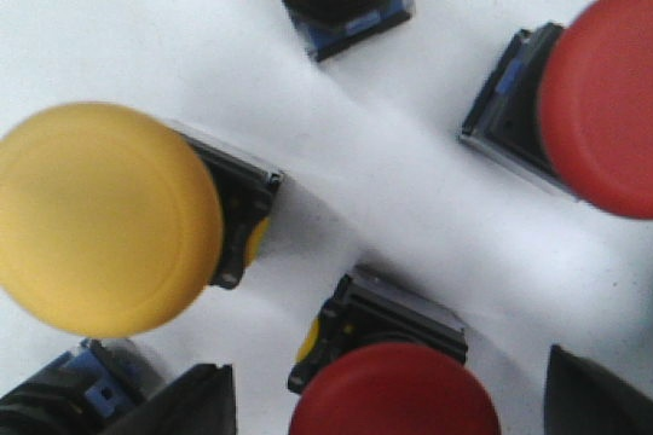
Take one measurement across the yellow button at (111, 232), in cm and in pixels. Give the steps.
True span ≈ 3.7 cm
Opposite edges: (111, 105), (111, 336)
Span in pixels = 336 - 105 = 231 px
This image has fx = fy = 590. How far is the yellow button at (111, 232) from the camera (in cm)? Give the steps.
Distance from the camera = focal length * true span / span in pixels = 590 * 3.7 / 231 = 9.5 cm
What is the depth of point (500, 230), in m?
0.176
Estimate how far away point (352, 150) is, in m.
0.170
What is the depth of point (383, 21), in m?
0.145
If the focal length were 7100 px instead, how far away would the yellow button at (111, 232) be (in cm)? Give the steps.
Distance from the camera = focal length * true span / span in pixels = 7100 * 3.7 / 231 = 113.7 cm
